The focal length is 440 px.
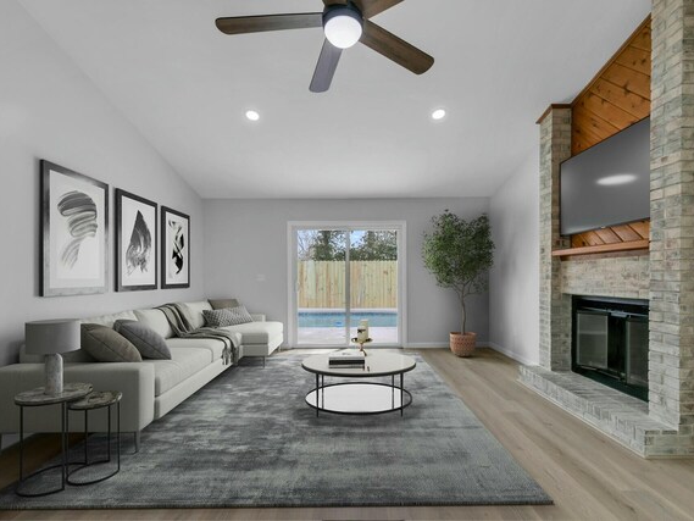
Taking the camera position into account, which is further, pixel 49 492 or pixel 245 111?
pixel 245 111

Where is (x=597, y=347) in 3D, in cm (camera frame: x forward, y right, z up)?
(409, 233, -81)

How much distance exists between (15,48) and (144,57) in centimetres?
94

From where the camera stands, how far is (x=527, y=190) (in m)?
5.56

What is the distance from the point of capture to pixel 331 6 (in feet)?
7.53

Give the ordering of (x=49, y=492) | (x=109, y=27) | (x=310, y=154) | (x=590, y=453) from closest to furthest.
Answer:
(x=49, y=492) < (x=590, y=453) < (x=109, y=27) < (x=310, y=154)

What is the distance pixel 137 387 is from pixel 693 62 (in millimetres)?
4190

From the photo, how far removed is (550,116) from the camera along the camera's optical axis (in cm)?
458

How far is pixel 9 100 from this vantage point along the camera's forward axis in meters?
3.07

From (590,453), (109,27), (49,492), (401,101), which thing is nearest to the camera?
(49,492)

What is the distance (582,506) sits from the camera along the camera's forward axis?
7.26 ft

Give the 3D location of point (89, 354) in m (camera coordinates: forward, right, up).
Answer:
(3.15, -1.84, -0.67)

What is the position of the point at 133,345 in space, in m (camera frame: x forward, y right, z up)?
(3.32, -1.61, -0.64)

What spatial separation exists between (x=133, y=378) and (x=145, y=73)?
2.73 metres

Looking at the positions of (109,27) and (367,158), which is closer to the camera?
(109,27)

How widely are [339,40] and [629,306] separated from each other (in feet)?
10.3

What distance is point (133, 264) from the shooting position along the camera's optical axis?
15.5 feet

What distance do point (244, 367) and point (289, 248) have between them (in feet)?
6.96

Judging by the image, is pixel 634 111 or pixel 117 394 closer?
pixel 117 394

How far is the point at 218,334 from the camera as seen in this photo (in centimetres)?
487

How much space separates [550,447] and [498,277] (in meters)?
3.76

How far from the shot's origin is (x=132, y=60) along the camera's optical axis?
3.81 meters

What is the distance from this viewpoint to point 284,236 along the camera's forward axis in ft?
22.5
